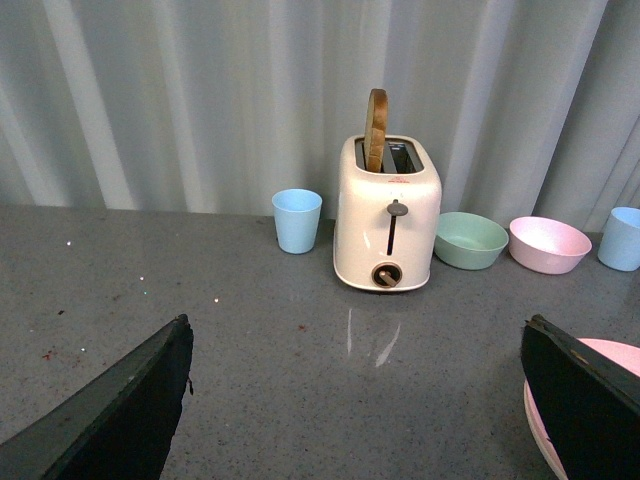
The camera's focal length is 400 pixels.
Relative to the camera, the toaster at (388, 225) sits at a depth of 493 millimeters.
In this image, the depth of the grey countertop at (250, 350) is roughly 468 millimeters.
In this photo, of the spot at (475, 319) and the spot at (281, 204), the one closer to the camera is the spot at (475, 319).
